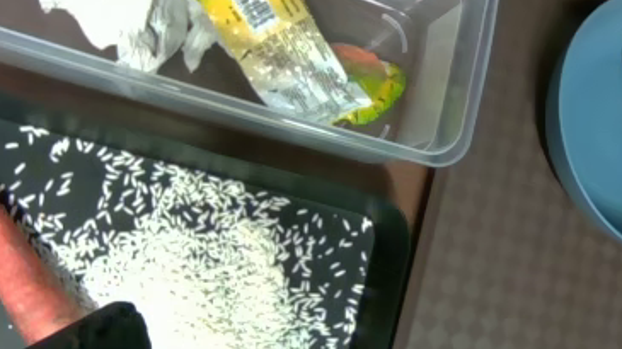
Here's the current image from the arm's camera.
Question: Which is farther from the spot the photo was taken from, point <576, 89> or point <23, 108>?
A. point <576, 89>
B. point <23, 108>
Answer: A

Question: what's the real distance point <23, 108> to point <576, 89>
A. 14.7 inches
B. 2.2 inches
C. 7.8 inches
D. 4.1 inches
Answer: A

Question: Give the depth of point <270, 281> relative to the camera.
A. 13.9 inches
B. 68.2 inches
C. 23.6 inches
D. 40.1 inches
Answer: A

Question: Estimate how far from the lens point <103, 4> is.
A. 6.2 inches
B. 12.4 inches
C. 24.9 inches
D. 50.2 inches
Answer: B

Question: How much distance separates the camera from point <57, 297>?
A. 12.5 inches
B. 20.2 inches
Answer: A

